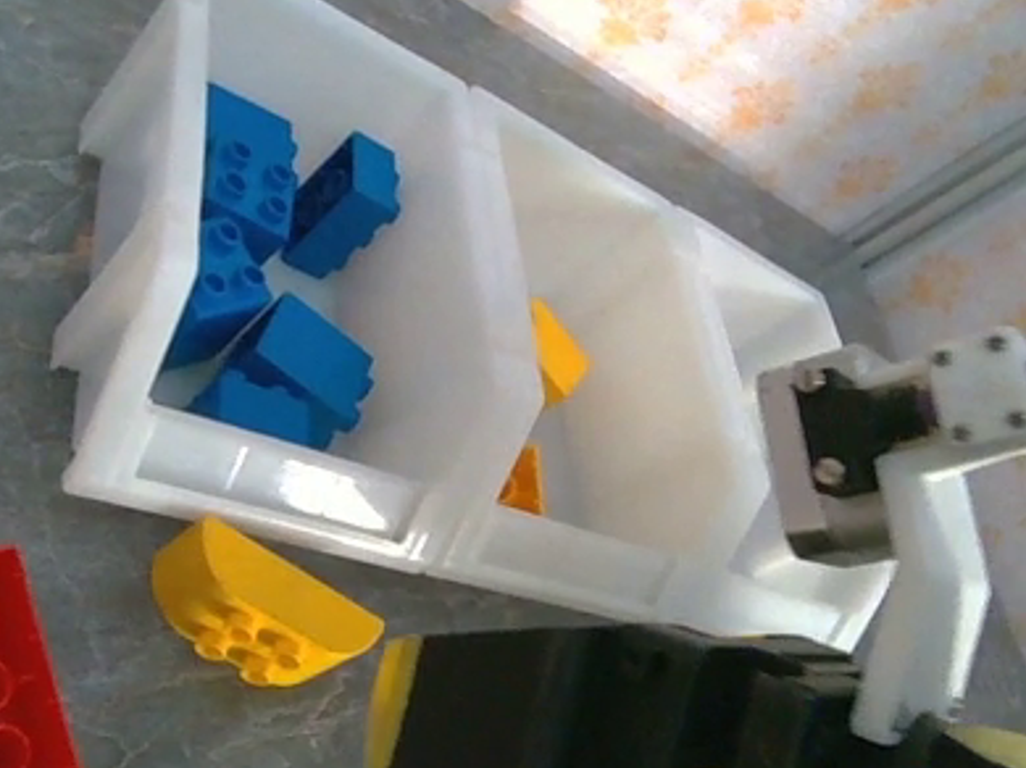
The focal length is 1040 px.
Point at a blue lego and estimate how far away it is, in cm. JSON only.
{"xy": [348, 198], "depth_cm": 37.4}
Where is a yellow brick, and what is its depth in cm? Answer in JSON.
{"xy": [251, 611], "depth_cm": 28.1}
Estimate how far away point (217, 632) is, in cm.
28.8
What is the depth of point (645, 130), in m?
0.690
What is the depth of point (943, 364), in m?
0.192
